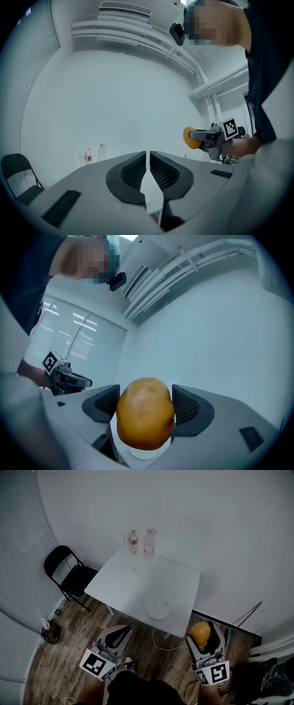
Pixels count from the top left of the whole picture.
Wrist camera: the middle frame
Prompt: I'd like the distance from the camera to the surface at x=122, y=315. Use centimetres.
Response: Roughly 195.1 centimetres from the viewpoint.

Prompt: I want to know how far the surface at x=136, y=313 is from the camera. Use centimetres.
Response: Roughly 182.9 centimetres from the viewpoint.

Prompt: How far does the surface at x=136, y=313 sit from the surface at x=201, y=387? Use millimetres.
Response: About 2103 millimetres apart.

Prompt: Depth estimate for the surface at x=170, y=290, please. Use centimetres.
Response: Maybe 140.5 centimetres.

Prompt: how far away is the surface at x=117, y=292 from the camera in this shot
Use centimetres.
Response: Approximately 192.4 centimetres.

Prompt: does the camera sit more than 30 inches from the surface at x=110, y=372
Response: Yes

